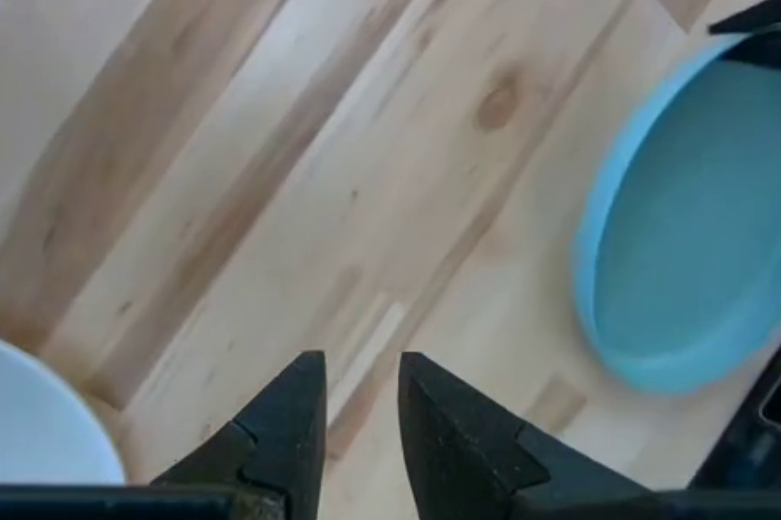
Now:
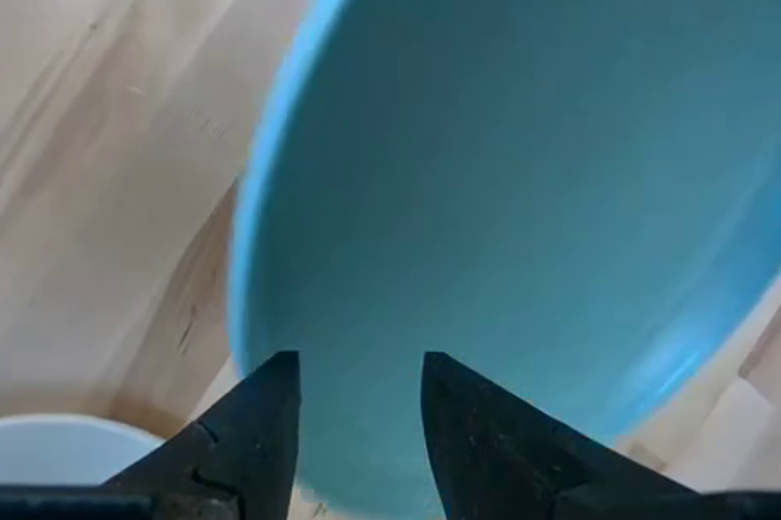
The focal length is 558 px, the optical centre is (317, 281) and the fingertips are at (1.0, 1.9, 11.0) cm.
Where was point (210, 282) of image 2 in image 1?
[77, 180]
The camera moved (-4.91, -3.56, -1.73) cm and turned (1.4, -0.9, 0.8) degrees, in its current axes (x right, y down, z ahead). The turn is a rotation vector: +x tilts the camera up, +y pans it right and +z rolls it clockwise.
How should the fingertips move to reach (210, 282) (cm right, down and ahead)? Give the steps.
Match in image 1: (77, 180)
Lens distortion: small
Without the rotation = (77, 180) rotated by (-1.4, 0.9, -0.8) degrees = (87, 198)
Parallax in x = 87 − 210 = -123 px
Pixels from centre = 87 − 317 = -230 px
Depth = (focal length × move right − pixels from centre × move ahead) ÷ parallax = (558 × (-4.91) − (-230) × (-1.73)) ÷ (-123) = (-2739.78 − 397.9) ÷ (-123) = -3137.68 ÷ (-123) = 25.5 cm
Right of the camera = (x − centre x) × depth ÷ focal length = (210 − 317) × 25.5 ÷ 558 = -4.9 cm
Down from the camera = (y − centre y) × depth ÷ focal length = (282 − 281) × 25.5 ÷ 558 = 0.0 cm
Offset = (right, down, depth) − fingertips = (-4.9, 0.0, 25.5) − (1.0, 1.9, 11.0) = (-5.9, -1.9, 14.5) cm
Between the fingers? no
